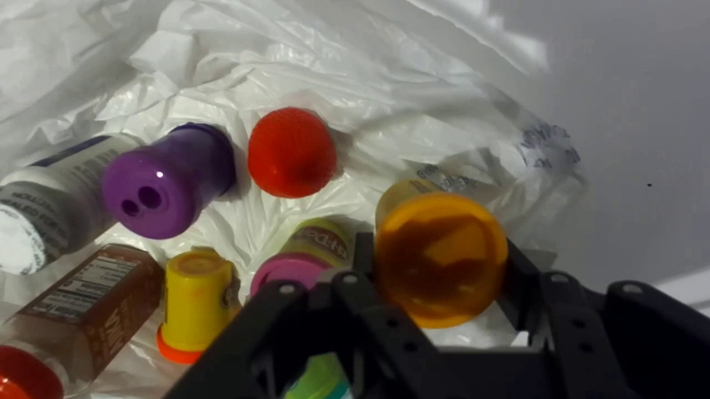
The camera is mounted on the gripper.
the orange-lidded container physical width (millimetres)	46
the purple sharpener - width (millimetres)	42
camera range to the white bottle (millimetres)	182
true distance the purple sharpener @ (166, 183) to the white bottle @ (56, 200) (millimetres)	50
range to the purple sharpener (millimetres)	182
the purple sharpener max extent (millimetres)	66
